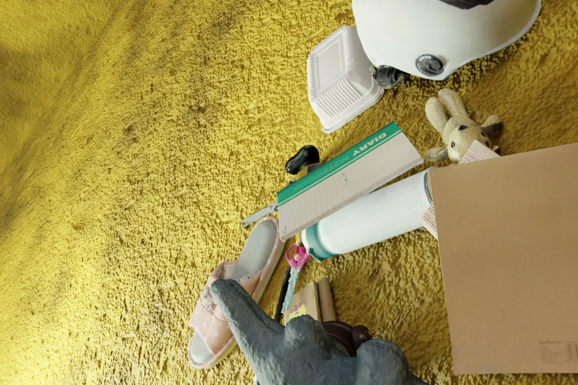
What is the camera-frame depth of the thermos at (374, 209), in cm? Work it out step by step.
Edges: (304, 246), (430, 195)
Actual size across the line of sight ~ 18.1 cm
Size in the image = sqrt((430 - 304)**2 + (246 - 195)**2) = 136 px
Focal length ~ 550 px
Distance = focal length * actual size / size in the image = 550 * 18.1 / 136 = 73.2 cm
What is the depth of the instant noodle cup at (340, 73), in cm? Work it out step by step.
Edges: (321, 41), (356, 117)
Actual size across the line of sight ~ 14.0 cm
Size in the image = sqrt((356 - 321)**2 + (117 - 41)**2) = 84 px
Distance = focal length * actual size / size in the image = 550 * 14.0 / 84 = 91.7 cm
